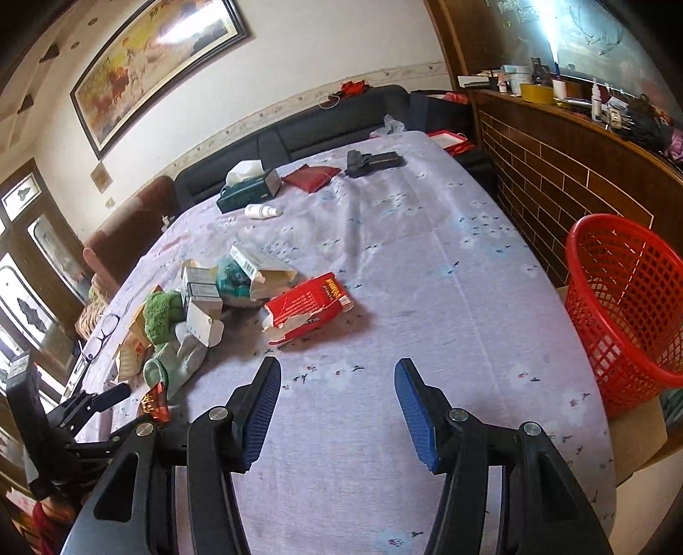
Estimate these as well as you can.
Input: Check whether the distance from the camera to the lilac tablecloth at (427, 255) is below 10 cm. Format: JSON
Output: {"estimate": false}
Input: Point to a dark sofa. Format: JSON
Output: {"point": [341, 124]}
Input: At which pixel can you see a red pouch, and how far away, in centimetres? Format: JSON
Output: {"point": [311, 177], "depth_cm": 51.1}
